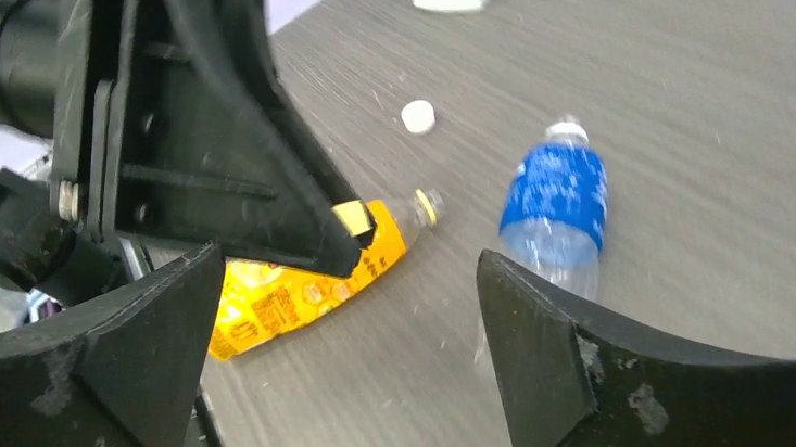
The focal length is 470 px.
the yellow bottle side-to-side offset: left: 5.7 centimetres
